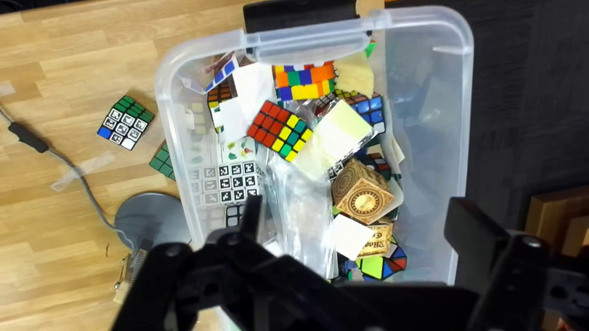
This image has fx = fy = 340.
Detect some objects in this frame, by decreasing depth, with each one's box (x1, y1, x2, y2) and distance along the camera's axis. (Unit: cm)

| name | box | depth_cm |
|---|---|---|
| gray round lamp base | [115, 192, 191, 251] | 62.7 |
| colorful puzzle cube | [149, 143, 175, 181] | 54.0 |
| colorful puzzle cube | [358, 153, 392, 181] | 52.2 |
| colorful puzzle cube | [355, 236, 407, 281] | 51.2 |
| colorful puzzle cube | [97, 96, 154, 150] | 50.4 |
| white paper | [324, 214, 375, 260] | 48.0 |
| clear plastic bag | [258, 103, 337, 278] | 47.6 |
| colorful puzzle cube | [346, 92, 386, 134] | 47.5 |
| pale yellow sticky note | [292, 100, 373, 179] | 47.1 |
| colorful puzzle cube | [202, 161, 261, 205] | 46.5 |
| white paper | [219, 97, 251, 143] | 44.4 |
| pale yellow sticky note | [333, 51, 374, 96] | 43.3 |
| white paper | [232, 63, 277, 122] | 43.2 |
| colorful puzzle cube | [247, 101, 312, 162] | 42.9 |
| colorful puzzle cube | [207, 80, 232, 132] | 42.9 |
| clear plastic bin | [155, 6, 474, 284] | 37.7 |

